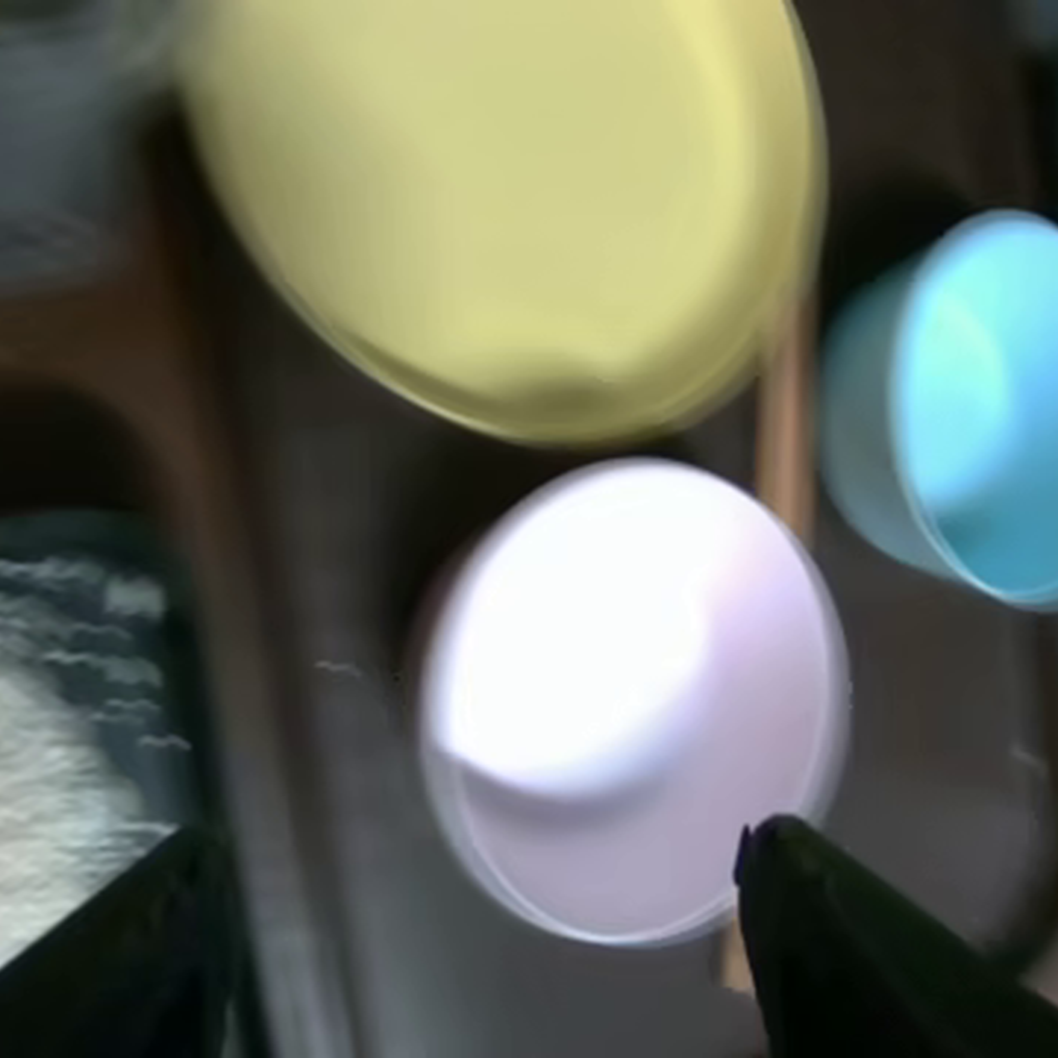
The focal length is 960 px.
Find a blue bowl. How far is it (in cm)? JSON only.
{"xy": [991, 430], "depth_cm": 34.7}
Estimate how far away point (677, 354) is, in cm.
28.5
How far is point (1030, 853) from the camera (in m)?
0.366
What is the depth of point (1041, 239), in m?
0.299
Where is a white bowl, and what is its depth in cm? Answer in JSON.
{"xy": [633, 650], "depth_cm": 28.7}
